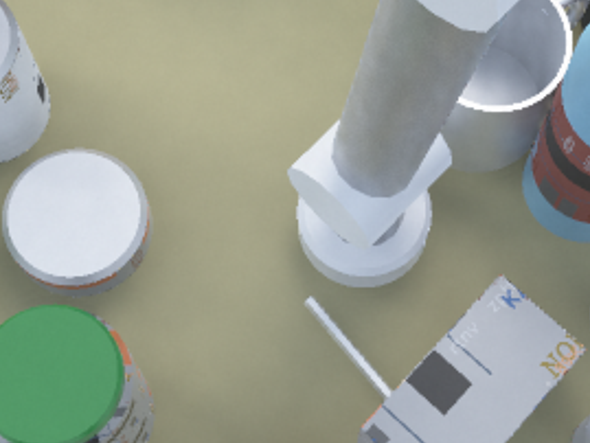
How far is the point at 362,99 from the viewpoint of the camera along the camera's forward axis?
0.621m

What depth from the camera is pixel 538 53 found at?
34.27 inches

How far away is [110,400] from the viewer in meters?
0.717

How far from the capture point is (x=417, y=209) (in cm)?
84.5

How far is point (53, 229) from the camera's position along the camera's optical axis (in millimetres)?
845

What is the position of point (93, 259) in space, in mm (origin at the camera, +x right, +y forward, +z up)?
(-117, 839, -22)

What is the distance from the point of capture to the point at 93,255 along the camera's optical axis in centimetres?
84.0

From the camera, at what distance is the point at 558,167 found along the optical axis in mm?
791

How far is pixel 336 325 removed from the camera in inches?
33.69

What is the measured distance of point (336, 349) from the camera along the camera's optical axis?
2.811 ft
